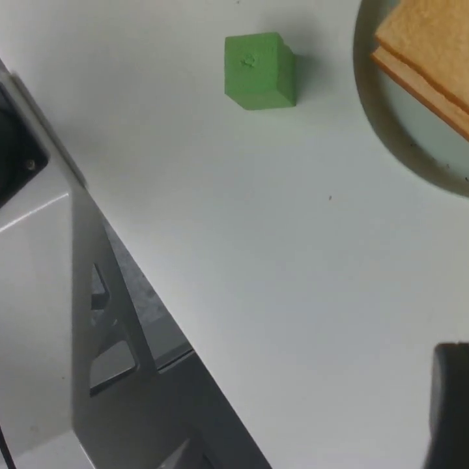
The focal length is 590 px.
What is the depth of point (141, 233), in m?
0.407
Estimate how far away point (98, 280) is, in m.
0.486
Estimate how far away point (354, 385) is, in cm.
36.1
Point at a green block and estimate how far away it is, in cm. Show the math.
Location: (258, 54)
Edge pixels: (259, 34), (260, 109)
Apparent size = sqrt((260 - 259)**2 + (109 - 34)**2) = 75 px
Real size ~ 4.5 cm
Depth = focal length * real size / apparent size = 590 * 4.5 / 75 = 35.4 cm
